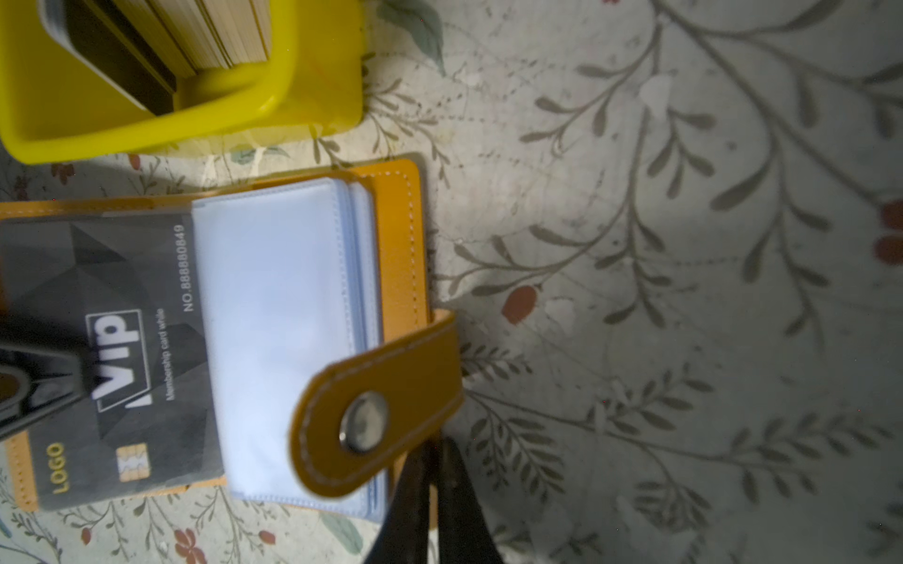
> If I nudge the bluish sleeve pages at pixel (273, 318) closer to the black VIP card at pixel (123, 318), which way does it travel in the photo, left or right?
left
> To set a cup down as far from the black VIP card at pixel (123, 318) as possible, which side of the image should it go on, left or right?
right
